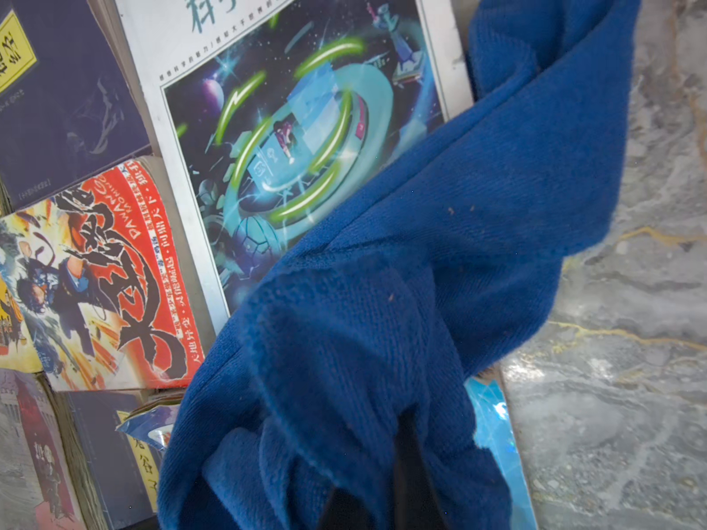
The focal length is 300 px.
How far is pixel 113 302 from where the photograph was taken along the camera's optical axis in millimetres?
245

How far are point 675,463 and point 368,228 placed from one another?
162 mm

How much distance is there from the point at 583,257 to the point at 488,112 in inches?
2.88

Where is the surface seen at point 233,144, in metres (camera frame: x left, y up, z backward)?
(0.073, 0.069, -0.189)

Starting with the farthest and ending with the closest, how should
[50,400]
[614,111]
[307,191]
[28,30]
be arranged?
[50,400], [28,30], [307,191], [614,111]

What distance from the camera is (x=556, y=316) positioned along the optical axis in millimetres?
130

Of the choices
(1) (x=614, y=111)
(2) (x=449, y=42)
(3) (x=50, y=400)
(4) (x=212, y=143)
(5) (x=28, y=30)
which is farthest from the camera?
(3) (x=50, y=400)

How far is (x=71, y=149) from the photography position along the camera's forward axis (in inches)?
9.71

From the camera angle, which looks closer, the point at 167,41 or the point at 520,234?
the point at 520,234

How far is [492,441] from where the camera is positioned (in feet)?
0.484

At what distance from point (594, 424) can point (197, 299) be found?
23.9 cm

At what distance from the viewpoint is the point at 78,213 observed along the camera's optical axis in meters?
0.237

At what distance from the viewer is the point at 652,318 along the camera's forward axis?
0.116 metres

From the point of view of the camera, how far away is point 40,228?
257 mm

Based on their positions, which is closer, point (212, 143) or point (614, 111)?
point (614, 111)

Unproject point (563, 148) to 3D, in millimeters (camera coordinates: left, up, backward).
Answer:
(-78, 41, -104)

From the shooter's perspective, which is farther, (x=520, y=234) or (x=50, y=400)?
(x=50, y=400)

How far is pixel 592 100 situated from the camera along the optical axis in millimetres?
101

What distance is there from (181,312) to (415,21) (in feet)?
0.707

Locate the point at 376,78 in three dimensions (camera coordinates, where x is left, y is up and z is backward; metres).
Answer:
(-0.012, 0.085, -0.143)

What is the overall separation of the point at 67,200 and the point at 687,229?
14.54 inches

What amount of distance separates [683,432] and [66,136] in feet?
1.356

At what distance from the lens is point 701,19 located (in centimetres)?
9.9
